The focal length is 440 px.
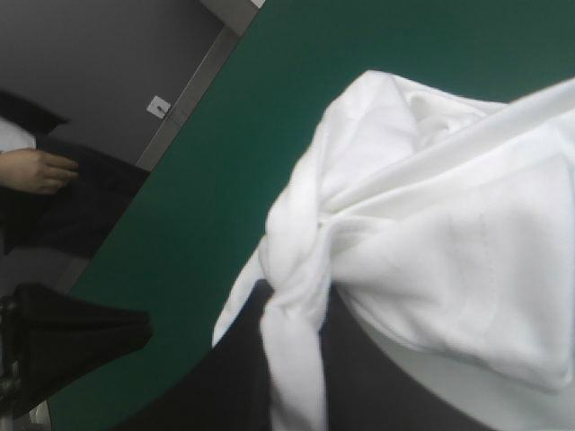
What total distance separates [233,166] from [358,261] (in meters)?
0.415

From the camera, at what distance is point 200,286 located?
0.483 metres

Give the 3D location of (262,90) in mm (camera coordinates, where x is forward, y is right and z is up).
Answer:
(561, -30, 131)

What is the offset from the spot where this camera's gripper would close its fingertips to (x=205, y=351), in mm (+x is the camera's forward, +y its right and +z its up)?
(318, -81, -123)

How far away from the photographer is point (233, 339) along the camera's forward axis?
0.087 meters

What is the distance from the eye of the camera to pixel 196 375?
0.245 ft

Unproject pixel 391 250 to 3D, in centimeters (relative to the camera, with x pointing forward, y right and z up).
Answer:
(13.2, 3.1, -1.7)

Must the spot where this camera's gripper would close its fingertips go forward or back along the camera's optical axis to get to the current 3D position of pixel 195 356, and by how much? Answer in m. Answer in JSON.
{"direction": "forward", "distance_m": 0.325}

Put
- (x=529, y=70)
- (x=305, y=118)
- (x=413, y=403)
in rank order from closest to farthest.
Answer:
(x=413, y=403) → (x=529, y=70) → (x=305, y=118)

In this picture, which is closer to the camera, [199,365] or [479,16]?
[199,365]

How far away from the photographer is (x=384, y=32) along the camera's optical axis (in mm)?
470

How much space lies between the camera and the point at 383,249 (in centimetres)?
13.2

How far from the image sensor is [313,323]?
0.095 m

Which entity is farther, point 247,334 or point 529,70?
point 529,70

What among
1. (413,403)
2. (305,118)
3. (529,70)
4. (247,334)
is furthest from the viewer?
(305,118)

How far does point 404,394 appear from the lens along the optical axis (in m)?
0.068

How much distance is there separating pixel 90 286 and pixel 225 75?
355 mm

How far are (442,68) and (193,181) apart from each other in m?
0.327

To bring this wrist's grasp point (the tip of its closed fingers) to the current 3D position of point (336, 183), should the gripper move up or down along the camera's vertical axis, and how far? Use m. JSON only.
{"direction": "up", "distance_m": 0.035}

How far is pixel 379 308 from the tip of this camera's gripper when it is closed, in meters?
0.031

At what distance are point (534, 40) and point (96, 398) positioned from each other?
1.891 ft

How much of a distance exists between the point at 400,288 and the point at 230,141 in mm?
449

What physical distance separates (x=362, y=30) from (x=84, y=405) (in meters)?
0.543

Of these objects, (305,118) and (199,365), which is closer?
(199,365)

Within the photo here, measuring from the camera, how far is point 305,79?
20.44 inches

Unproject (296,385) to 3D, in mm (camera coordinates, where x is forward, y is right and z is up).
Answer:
(89, 2, -38)

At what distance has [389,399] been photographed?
67mm
